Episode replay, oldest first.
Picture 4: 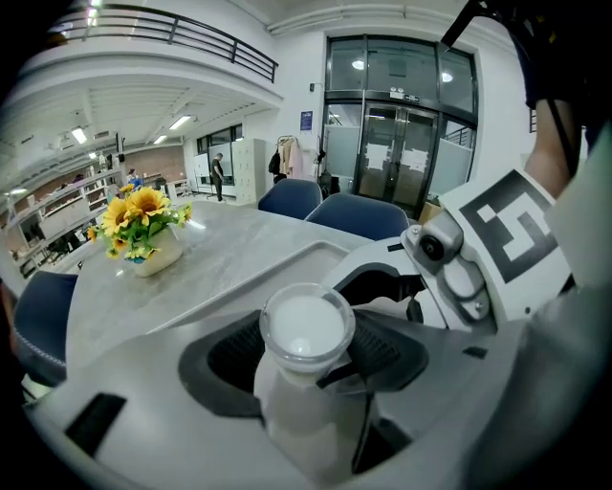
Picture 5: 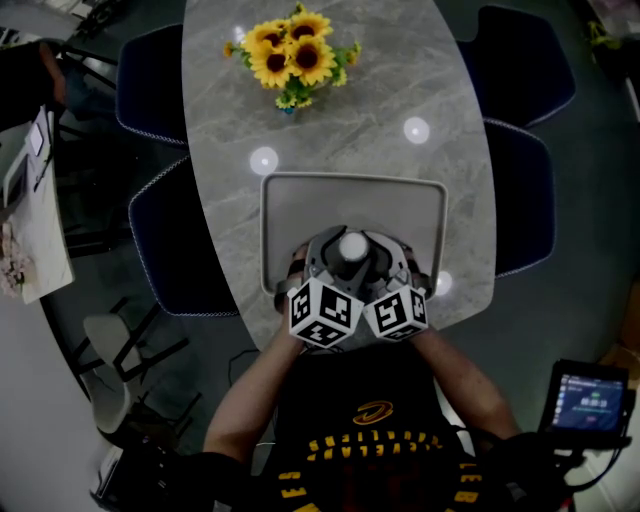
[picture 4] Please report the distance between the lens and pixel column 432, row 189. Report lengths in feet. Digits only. 8.4
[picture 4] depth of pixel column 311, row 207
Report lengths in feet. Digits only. 2.6
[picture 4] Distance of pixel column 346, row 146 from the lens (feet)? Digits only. 9.8
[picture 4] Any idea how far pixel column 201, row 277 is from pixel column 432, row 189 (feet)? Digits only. 13.4
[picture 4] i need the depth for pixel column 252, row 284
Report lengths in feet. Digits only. 0.7
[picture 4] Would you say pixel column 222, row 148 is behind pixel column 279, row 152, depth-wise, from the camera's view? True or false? True
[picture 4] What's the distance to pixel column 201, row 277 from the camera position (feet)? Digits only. 0.8
